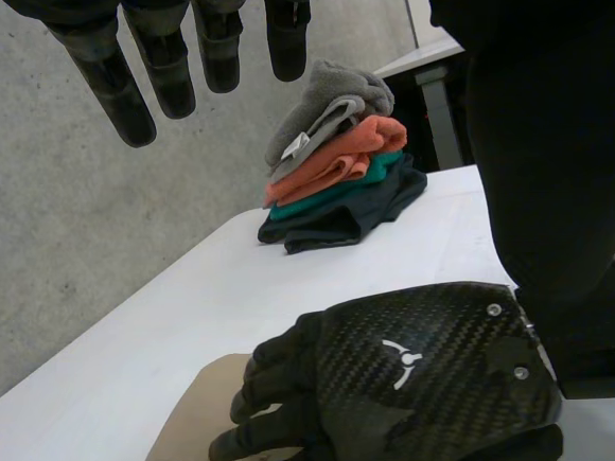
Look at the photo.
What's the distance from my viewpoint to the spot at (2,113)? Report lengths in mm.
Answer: 598 mm.
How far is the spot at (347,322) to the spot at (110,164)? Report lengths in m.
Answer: 0.676 m.
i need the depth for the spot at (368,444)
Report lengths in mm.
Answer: 161 mm.
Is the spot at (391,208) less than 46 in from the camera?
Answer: Yes.
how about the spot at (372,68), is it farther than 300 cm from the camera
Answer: No.
